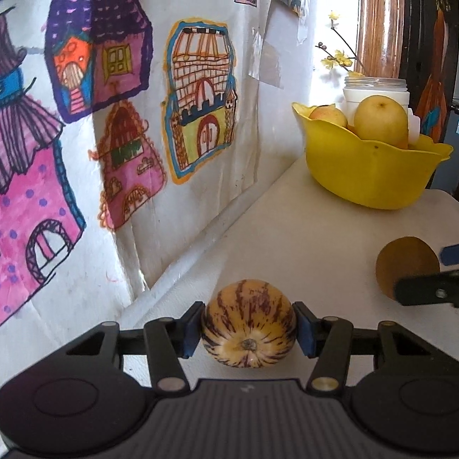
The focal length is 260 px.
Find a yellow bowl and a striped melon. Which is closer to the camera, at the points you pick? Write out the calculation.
Yellow bowl: pixel (374, 174), depth ≈ 24.7 cm
Striped melon: pixel (250, 321), depth ≈ 12.1 cm
Depths: 12.1 < 24.7
Answer: striped melon
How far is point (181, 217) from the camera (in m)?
0.167
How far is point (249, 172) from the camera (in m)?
0.261
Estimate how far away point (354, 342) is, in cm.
9.0
